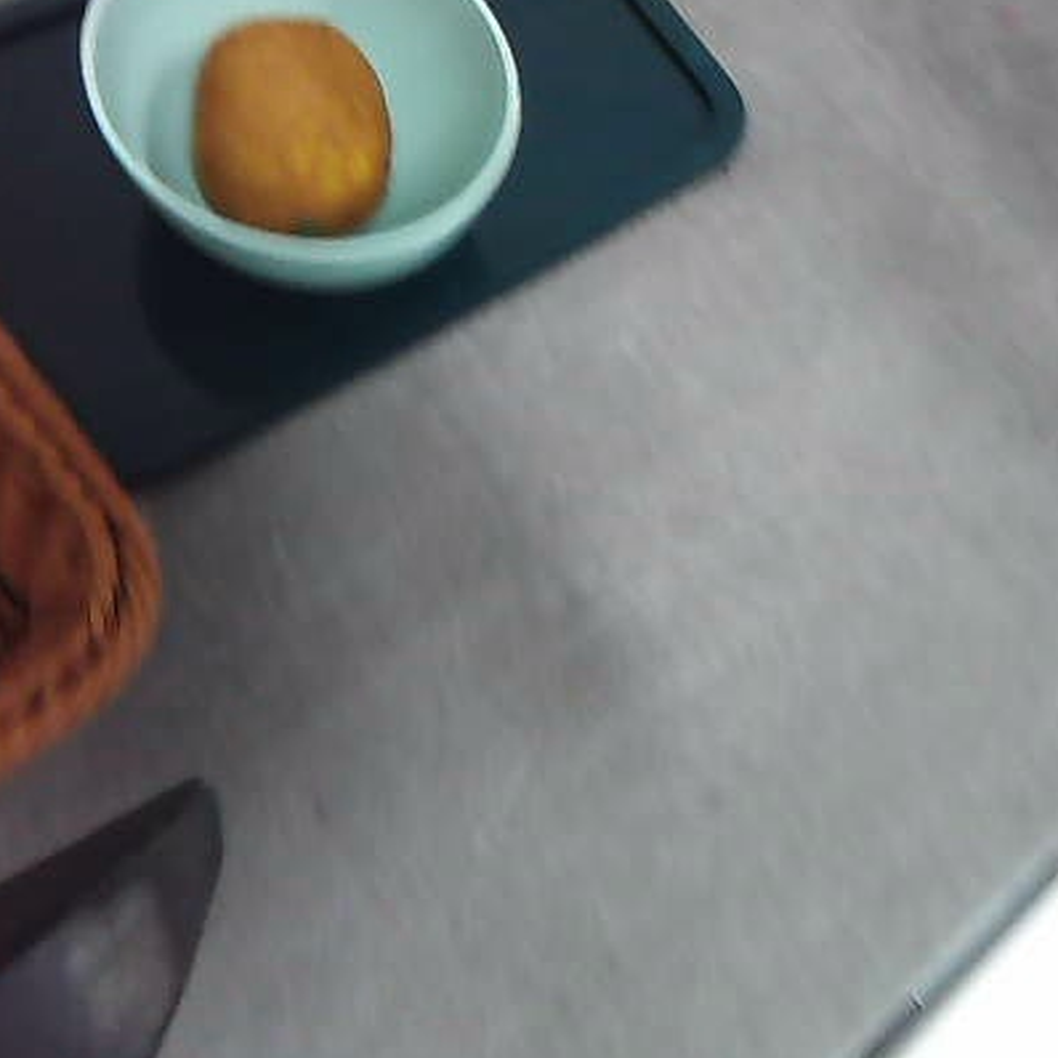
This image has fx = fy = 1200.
Of the orange-brown fruit and the teal-green bowl seen at (x=434, y=43), the narrower object in reality is the orange-brown fruit.
To bring the orange-brown fruit to the horizontal middle of the image, push it to the right.
The displacement taking the orange-brown fruit seen at (x=296, y=120) to the teal-green bowl seen at (x=434, y=43), expressed in the camera's left/right, up/down and forward/back, is 0.033 metres right, 0.037 metres up and 0.037 metres forward.
